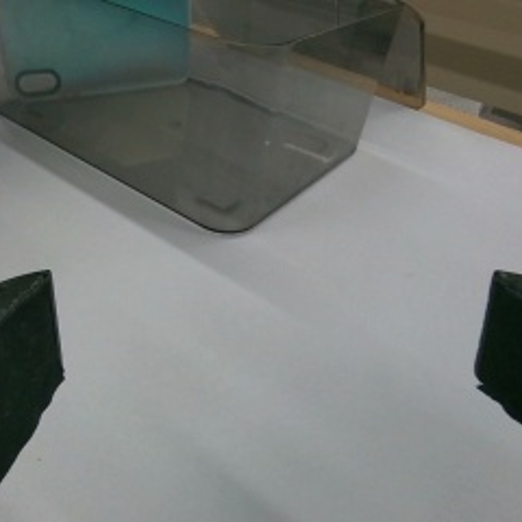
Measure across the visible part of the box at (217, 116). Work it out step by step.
Real size ≈ 24.8 cm
Edge pixels: (3, 116), (366, 116)
Apparent size = 366 - 3 = 363 px
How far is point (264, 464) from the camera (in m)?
0.160
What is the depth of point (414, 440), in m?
0.172
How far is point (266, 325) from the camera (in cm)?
20.8
